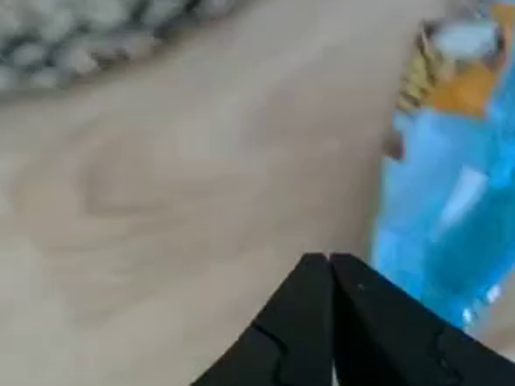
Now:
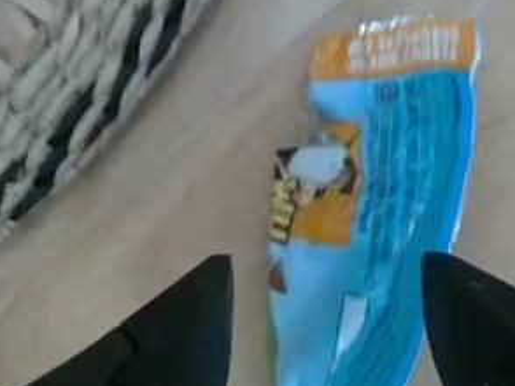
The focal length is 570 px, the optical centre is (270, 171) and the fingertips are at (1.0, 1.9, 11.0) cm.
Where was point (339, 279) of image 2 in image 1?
[464, 150]
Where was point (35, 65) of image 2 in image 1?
out of view
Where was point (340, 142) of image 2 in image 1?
[495, 21]
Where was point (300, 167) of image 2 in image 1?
[445, 42]
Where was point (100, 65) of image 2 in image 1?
out of view
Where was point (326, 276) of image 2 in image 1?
[450, 146]
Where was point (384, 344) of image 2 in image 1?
[489, 232]
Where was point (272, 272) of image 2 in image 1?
[389, 141]
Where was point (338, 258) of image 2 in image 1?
[468, 131]
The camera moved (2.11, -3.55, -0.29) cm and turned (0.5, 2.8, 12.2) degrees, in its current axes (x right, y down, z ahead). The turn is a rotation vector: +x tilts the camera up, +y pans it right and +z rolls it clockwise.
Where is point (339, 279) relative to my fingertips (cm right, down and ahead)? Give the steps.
Same point in image 1: (464, 150)
Lens distortion: small
With the camera's turn undone = (464, 150) rotated by (-0.5, -2.8, -12.2) degrees = (425, 118)
Disparity in y = 118 - 279 = -161 px
Pixels from centre = 118 - 171 = -53 px
Depth = (focal length * move down - pixels from centre * move ahead) / disparity = (570 * (-3.55) - (-53) * (-0.29)) / (-161) = (-2023.5 - 15.37) / (-161) = -2038.87 / (-161) = 12.7 cm
Right of the camera = (x - centre x) * depth / focal length = (339 - 270) * 12.7 / 570 = 1.5 cm
Down from the camera = (y - centre y) * depth / focal length = (279 - 171) * 12.7 / 570 = 2.4 cm
From the fingertips = (right, down, depth) - fingertips = (1.5, 2.4, 12.7) - (1.0, 1.9, 11.0) = (0.5, 0.5, 1.7) cm
Is that point where the fingertips would close? maybe
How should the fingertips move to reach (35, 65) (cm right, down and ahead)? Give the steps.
Same point in image 1: out of view, so can't triangulate
Depth: about 13.4 cm
Right of the camera = (x - centre x) * depth / focal length = (35 - 270) * 13.4 / 570 = -5.5 cm
Down from the camera = (y - centre y) * depth / focal length = (65 - 171) * 13.4 / 570 = -2.5 cm
From the fingertips = (right, down, depth) - fingertips = (-5.5, -2.5, 13.4) - (1.0, 1.9, 11.0) = (-6.5, -4.4, 2.4) cm
Is that point where the fingertips would close? no
